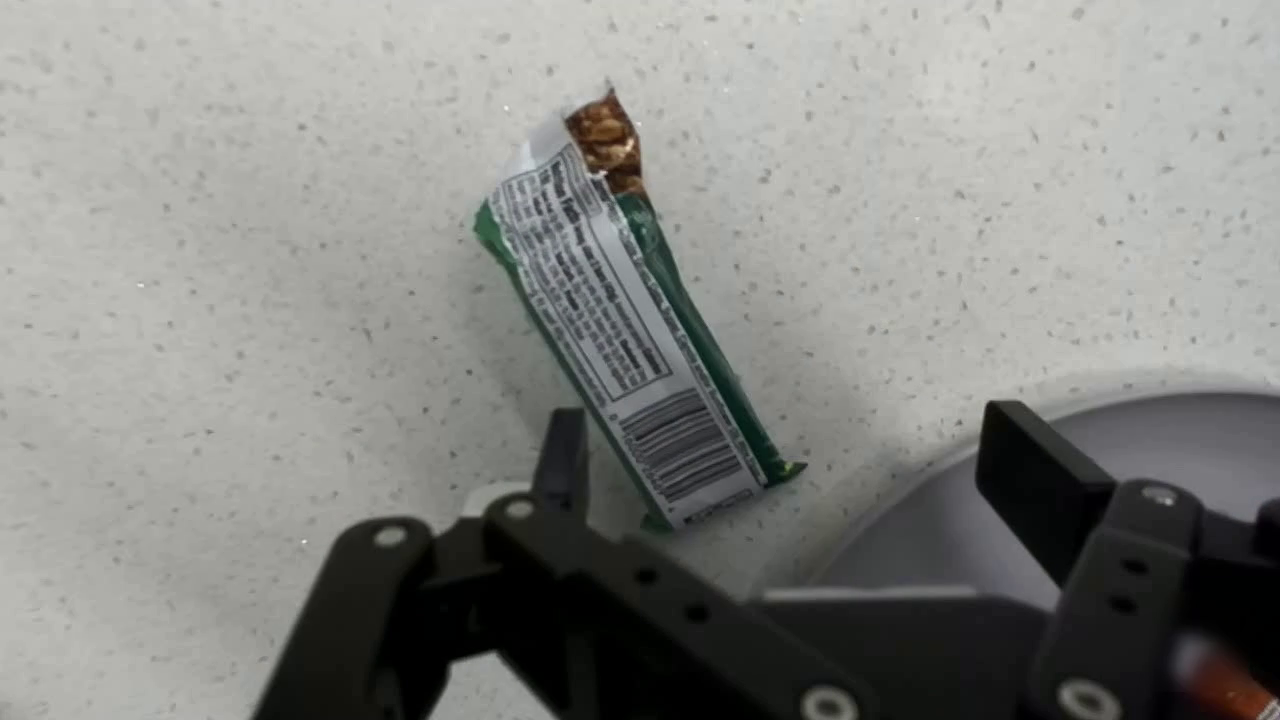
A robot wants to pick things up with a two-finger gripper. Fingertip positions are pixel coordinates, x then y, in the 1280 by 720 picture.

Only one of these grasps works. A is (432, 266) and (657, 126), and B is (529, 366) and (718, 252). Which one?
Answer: B

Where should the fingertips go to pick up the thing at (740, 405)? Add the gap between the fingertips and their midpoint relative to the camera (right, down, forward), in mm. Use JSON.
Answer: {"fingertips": [[540, 378], [729, 283]], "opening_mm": 63, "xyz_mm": [-4, -6, 216]}

